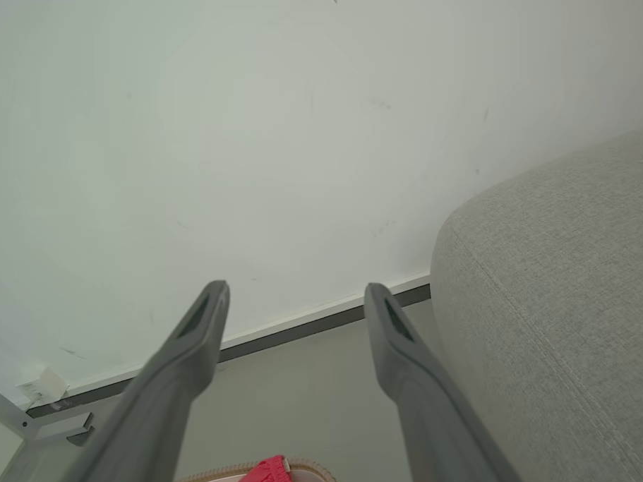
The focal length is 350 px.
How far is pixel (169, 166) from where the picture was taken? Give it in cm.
It's 62.8 cm away.
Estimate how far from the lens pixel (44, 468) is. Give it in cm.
Roughly 75.7 cm from the viewpoint.
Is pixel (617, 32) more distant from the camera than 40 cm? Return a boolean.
True
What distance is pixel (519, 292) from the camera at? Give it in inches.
11.4 in or so.
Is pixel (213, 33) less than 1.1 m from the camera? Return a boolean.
True
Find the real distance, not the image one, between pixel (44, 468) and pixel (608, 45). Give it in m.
Estimated: 1.482 m.
